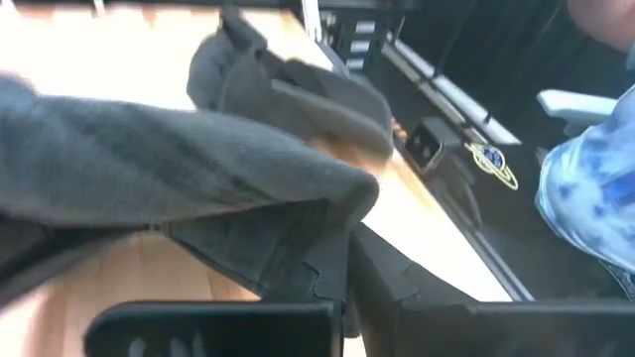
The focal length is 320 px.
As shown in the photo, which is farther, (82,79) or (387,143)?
(82,79)

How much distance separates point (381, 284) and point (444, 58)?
258.1 cm

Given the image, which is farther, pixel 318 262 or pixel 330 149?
pixel 330 149

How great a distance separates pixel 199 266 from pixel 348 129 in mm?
176

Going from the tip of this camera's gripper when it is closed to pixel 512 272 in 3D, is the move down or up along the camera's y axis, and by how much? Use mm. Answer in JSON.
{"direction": "down", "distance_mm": 64}

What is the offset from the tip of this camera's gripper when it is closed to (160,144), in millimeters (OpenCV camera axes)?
(-66, -32, 2)

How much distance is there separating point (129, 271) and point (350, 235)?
8.01 inches

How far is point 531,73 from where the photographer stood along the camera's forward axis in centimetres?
178.9

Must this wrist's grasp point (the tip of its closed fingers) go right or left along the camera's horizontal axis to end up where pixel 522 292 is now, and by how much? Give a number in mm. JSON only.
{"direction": "right", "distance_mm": 167}

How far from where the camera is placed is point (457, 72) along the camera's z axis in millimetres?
2244

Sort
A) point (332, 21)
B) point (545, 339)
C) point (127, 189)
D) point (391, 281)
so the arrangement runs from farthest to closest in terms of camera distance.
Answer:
point (332, 21)
point (127, 189)
point (391, 281)
point (545, 339)

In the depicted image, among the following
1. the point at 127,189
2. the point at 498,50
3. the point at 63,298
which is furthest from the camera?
the point at 498,50

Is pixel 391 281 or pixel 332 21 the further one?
pixel 332 21

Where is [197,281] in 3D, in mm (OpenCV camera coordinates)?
(-88, 72, 232)

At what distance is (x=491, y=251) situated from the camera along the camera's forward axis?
0.997ft

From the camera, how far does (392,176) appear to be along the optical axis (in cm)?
34.8

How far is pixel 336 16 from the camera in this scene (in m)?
0.647

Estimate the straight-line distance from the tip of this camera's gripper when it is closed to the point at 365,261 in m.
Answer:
0.029

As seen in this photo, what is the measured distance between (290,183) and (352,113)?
0.194 m

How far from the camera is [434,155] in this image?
328 millimetres

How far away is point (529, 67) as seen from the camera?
1.793m

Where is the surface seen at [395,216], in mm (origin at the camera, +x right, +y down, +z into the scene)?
(73, 34, 310)

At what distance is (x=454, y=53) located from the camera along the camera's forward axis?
222.0 centimetres

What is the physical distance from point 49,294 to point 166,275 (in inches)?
2.77

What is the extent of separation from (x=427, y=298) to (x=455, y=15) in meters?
2.537

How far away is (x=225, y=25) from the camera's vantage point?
0.403 metres

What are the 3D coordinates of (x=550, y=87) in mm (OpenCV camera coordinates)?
(1243, -507, 1714)
